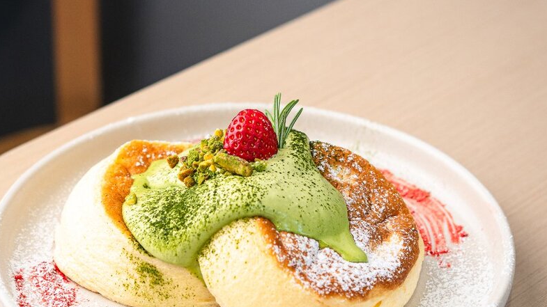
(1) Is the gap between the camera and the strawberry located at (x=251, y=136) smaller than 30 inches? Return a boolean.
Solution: True
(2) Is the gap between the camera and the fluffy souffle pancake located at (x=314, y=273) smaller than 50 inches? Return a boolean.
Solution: True
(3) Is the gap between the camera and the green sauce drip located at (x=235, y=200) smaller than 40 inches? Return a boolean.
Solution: True
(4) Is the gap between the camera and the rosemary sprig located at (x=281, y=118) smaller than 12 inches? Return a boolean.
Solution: False
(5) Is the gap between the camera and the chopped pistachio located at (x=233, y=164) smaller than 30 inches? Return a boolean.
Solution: True
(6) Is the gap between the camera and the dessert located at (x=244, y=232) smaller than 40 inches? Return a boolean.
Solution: True
